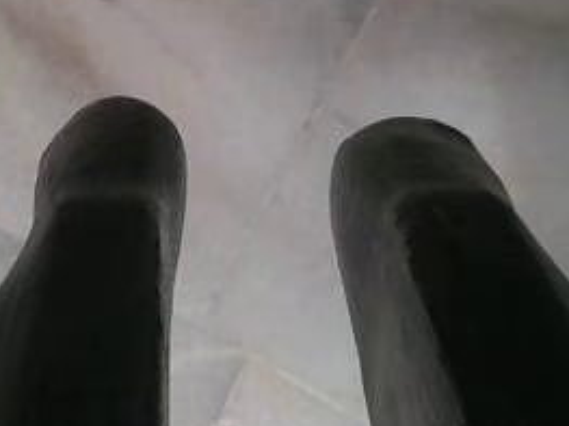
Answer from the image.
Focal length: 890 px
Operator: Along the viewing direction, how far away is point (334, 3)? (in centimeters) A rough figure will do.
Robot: It's roughly 65 cm from the lens.
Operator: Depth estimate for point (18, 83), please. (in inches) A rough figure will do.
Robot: 26 in, roughly.
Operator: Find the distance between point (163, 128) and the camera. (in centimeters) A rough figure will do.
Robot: Around 10 cm.
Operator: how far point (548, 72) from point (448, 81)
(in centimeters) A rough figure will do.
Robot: Estimated: 7 cm.
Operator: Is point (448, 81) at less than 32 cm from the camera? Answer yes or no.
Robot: no
